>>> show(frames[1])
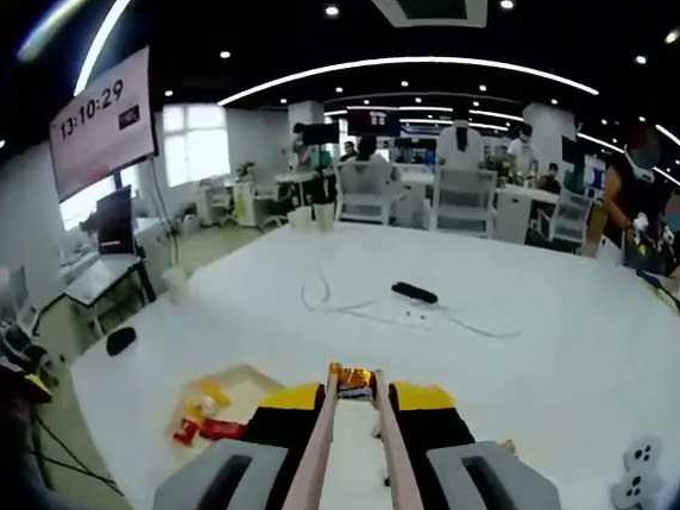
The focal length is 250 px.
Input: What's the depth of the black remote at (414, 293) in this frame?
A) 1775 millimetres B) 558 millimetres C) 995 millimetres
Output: B)
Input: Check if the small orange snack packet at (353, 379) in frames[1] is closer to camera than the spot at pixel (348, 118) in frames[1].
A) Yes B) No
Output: A)
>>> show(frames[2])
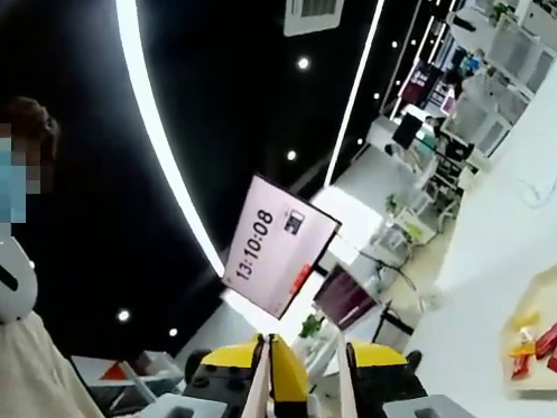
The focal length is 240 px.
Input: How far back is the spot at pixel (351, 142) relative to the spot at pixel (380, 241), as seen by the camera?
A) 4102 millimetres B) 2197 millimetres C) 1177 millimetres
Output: C)
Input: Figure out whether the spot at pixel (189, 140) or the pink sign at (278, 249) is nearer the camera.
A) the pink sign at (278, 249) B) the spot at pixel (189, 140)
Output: A)
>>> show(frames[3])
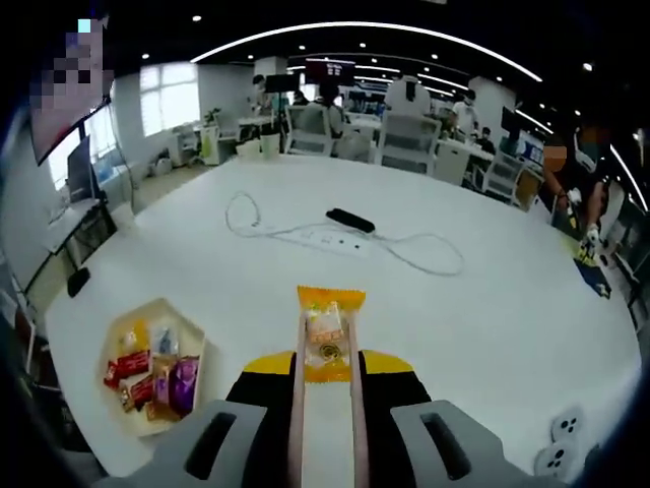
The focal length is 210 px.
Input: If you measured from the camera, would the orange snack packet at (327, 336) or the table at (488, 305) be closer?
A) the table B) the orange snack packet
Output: B)
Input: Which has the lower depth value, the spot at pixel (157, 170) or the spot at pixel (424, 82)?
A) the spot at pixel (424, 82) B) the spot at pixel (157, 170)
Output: B)
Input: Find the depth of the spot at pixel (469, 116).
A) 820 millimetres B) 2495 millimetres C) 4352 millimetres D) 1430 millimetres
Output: B)
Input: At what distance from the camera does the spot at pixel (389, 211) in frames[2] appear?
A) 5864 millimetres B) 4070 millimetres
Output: B)
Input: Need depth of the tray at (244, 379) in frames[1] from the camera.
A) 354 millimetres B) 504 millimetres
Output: A)
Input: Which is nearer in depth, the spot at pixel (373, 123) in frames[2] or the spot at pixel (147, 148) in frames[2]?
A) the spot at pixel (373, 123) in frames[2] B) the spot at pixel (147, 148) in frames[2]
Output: B)
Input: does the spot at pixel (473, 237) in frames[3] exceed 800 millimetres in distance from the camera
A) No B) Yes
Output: A)
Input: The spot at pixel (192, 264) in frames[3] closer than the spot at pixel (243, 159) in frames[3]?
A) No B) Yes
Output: B)
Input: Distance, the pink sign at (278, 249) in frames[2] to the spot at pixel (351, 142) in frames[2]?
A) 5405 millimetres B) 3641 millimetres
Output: A)
